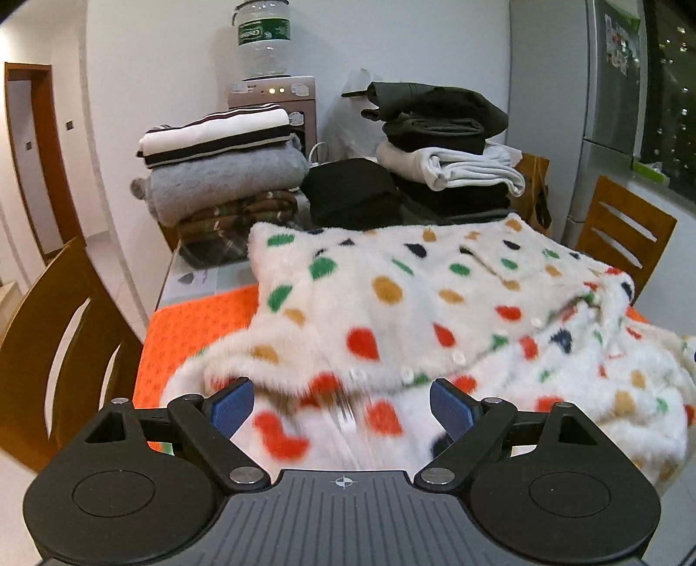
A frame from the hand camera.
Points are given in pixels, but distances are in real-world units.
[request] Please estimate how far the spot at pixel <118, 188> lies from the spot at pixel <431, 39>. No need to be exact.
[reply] Approximately 1.42 m.
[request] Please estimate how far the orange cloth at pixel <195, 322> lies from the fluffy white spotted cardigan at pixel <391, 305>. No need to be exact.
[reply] Approximately 0.27 m.
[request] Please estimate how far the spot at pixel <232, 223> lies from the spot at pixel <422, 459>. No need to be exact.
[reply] Approximately 0.46 m.
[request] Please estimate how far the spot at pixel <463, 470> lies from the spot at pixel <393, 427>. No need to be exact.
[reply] Approximately 0.21 m.
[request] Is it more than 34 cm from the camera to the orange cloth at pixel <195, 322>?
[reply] yes
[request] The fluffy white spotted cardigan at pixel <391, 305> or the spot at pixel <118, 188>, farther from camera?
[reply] The spot at pixel <118, 188> is farther.
